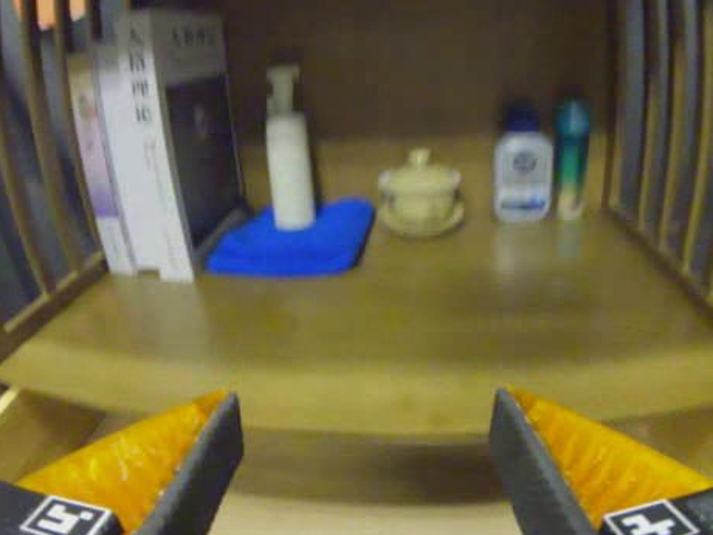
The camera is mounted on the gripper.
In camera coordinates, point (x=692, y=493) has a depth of 7.2 centimetres.
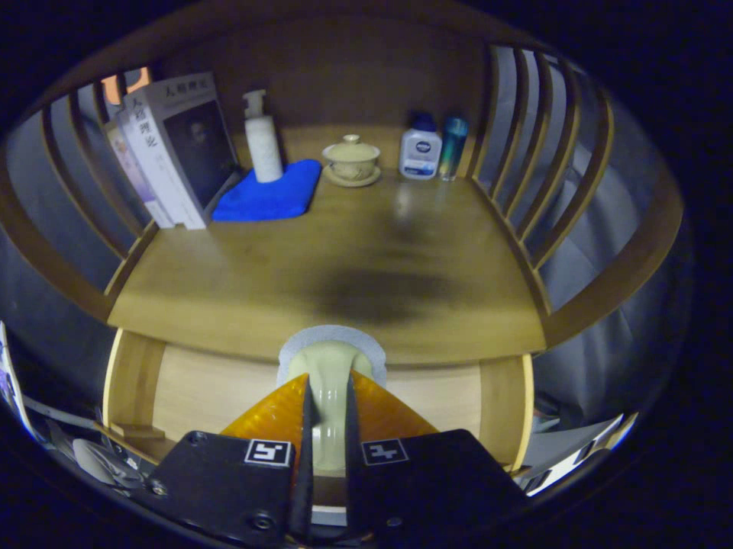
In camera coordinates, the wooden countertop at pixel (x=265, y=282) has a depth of 24.3 centimetres.
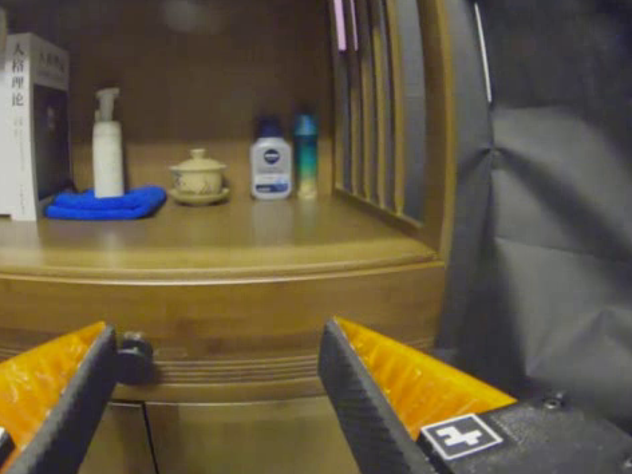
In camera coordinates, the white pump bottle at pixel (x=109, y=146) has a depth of 57.0 centimetres.
